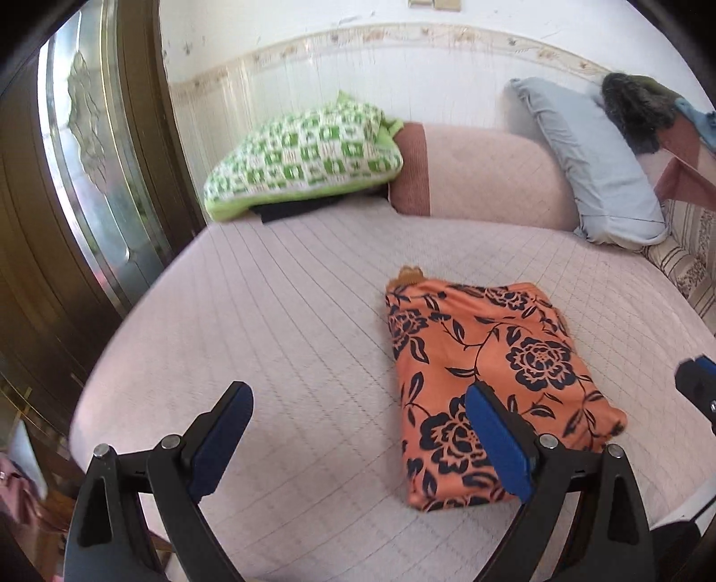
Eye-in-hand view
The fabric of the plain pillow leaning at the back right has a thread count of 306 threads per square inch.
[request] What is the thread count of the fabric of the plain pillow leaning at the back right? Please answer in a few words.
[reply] 306 threads per square inch
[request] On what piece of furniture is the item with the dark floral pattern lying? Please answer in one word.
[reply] Bed
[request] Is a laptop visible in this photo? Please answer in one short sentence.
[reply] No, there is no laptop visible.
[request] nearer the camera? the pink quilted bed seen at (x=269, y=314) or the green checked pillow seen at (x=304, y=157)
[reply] The pink quilted bed.
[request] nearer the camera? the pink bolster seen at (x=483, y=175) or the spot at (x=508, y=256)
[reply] The spot at (x=508, y=256).
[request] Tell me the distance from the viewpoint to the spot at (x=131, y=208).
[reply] 662 millimetres.
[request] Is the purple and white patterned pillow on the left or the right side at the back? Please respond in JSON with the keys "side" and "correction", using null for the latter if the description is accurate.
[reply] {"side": "left", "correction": "The patterned pillow is green and white, not purple and white."}
